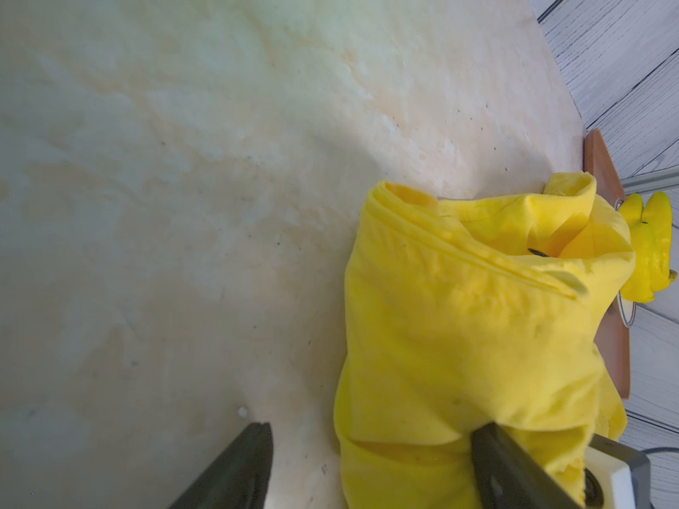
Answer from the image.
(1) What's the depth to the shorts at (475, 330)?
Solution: 8.1 centimetres
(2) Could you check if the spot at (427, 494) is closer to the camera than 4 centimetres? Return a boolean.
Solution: false
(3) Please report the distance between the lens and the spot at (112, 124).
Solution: 8.6 centimetres
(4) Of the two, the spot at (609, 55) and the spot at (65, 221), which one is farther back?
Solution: the spot at (609, 55)
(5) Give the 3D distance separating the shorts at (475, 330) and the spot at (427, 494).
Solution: 5.0 centimetres
